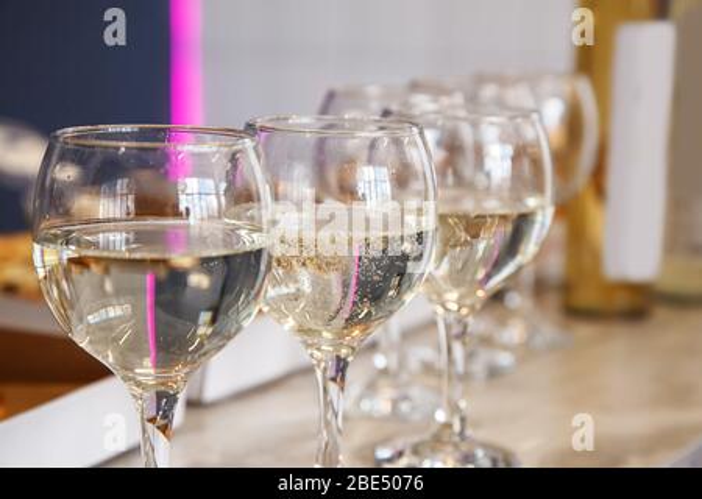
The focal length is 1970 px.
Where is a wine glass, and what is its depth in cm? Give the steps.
Position in the image: (476, 254)
Edges: (442, 467), (501, 111)
Size in the image = sqrt((501 - 442)^2 + (467 - 111)^2) = 361 px
Real size: about 17.9 cm
Depth = focal length * real size / size in the image = 1970 * 17.9 / 361 = 97.7 cm
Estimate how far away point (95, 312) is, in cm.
78.3
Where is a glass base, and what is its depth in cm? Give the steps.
Position in the image: (443, 454)
Edges: (375, 452), (514, 454)
Size in the image = sqrt((514 - 375)^2 + (454 - 452)^2) = 139 px
Real size: about 7.0 cm
Depth = focal length * real size / size in the image = 1970 * 7.0 / 139 = 99.2 cm
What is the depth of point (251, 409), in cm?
107.5
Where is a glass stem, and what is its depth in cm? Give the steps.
Position in the image: (453, 373)
Edges: (451, 314), (456, 437)
Size in the image = sqrt((456 - 451)^2 + (437 - 314)^2) = 123 px
Real size: about 6.3 cm
Depth = focal length * real size / size in the image = 1970 * 6.3 / 123 = 100.9 cm
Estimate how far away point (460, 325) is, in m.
1.004
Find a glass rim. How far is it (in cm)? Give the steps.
Position in the image: (131, 128)
Edges: (49, 136), (253, 139)
Size in the image = sqrt((253 - 49)^2 + (139 - 136)^2) = 204 px
Real size: about 8.4 cm
Depth = focal length * real size / size in the image = 1970 * 8.4 / 204 = 81.1 cm
